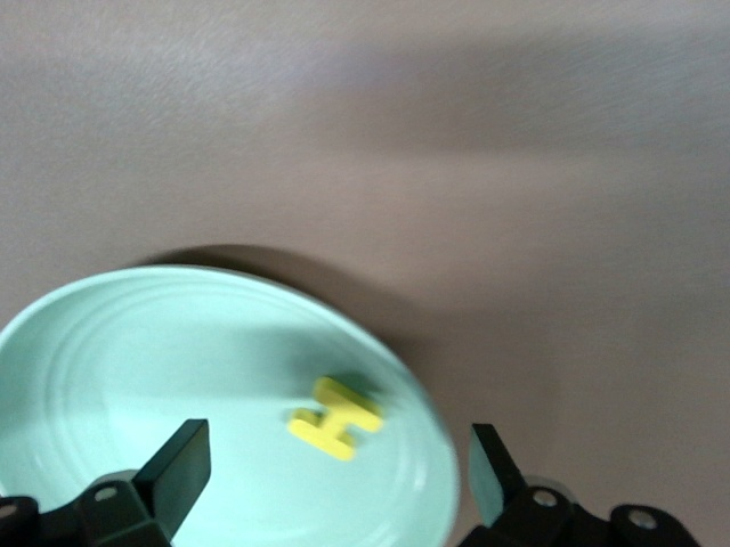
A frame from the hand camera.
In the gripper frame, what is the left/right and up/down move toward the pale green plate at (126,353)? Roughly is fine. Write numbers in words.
Four inches left and one inch up
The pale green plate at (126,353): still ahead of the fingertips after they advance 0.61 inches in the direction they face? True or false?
True
